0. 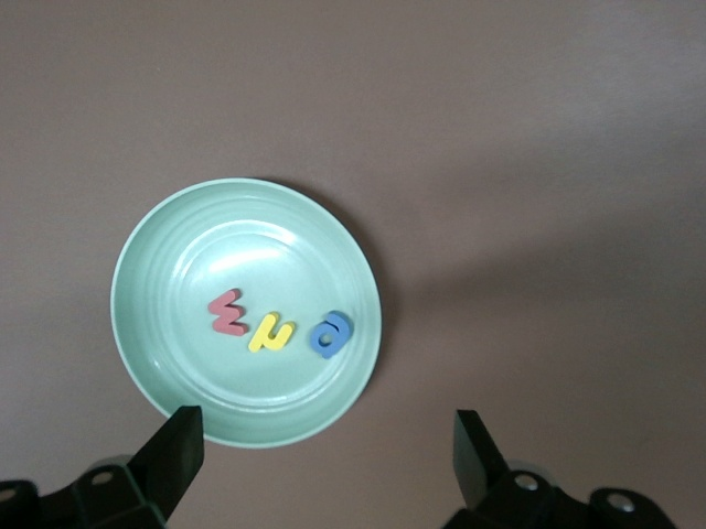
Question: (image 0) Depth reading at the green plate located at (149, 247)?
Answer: 31 centimeters

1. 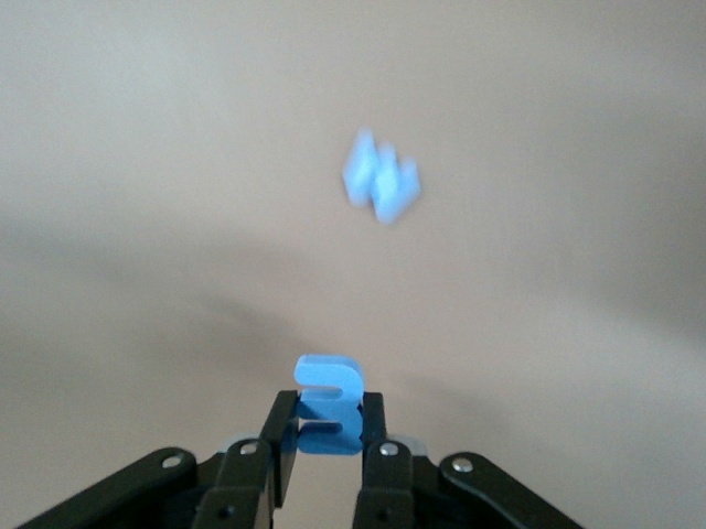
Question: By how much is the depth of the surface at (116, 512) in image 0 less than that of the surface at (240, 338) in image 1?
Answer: 18 centimeters

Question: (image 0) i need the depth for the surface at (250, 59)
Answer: 30 centimeters

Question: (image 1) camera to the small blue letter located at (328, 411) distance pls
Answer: 14 centimeters

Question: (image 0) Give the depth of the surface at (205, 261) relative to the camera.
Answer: 32 centimeters

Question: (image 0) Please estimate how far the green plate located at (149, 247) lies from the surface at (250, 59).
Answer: 15 centimeters

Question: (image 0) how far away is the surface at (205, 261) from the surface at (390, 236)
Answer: 14 centimeters

